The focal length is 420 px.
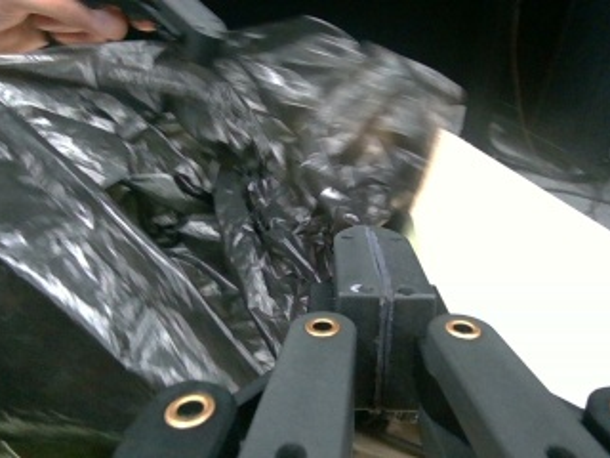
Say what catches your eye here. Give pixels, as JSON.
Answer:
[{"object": "bag", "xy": [132, 191]}]

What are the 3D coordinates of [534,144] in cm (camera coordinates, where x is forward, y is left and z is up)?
(155.9, -89.3, 32.9)

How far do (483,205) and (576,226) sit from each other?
4.02 inches

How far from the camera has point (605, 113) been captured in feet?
4.431

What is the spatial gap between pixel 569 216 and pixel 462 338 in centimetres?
48.2

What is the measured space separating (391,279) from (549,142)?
1.729 m

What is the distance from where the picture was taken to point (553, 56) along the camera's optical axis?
4.435 feet

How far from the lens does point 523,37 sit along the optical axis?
4.522 feet

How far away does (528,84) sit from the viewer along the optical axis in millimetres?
1451

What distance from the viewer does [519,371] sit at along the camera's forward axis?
60 millimetres

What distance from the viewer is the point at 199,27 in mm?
218

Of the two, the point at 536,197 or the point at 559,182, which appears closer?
the point at 536,197

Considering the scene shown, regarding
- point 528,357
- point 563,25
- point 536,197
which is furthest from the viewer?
point 563,25

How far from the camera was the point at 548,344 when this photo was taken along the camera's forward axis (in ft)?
1.138

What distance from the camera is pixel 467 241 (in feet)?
1.460

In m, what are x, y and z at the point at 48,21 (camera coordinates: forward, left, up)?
(0.236, 0.142, 0.115)

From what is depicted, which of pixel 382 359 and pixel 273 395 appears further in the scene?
pixel 382 359

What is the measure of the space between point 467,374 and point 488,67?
63.96 inches
